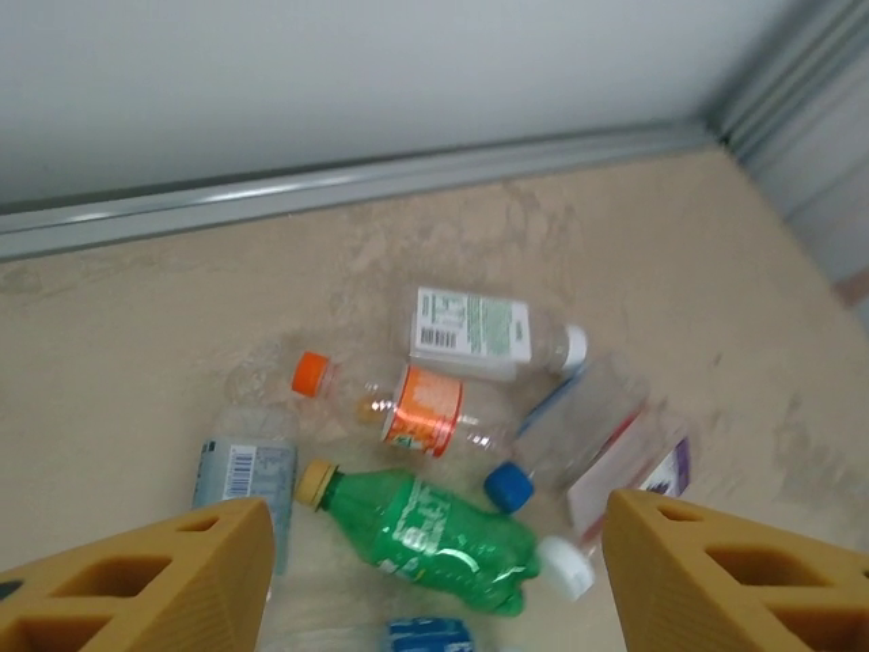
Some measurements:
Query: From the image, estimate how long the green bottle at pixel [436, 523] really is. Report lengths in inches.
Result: 5.7 inches.
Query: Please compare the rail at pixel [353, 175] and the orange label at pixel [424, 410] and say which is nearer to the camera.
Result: The orange label.
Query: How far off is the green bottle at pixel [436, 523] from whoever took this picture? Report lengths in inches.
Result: 12.6 inches.
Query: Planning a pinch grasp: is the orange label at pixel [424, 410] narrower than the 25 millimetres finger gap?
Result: No.
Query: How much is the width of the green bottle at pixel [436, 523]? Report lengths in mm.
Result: 57 millimetres.
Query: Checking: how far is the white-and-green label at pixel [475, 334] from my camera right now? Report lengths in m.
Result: 0.414 metres.
